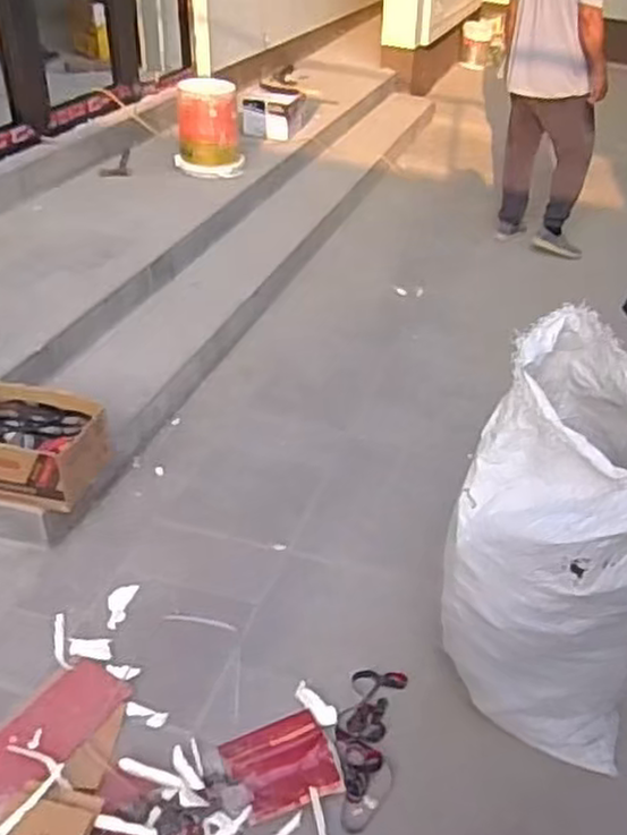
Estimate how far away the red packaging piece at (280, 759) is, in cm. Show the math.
Edges: (232, 779), (329, 738)
True span ≈ 23.1 cm
Span in pixels = sqrt((329 - 232)^2 + (779 - 738)^2) = 105 px
Focal length ≈ 800 px
Distance from the camera = focal length * true span / span in pixels = 800 * 23.1 / 105 = 176.0 cm
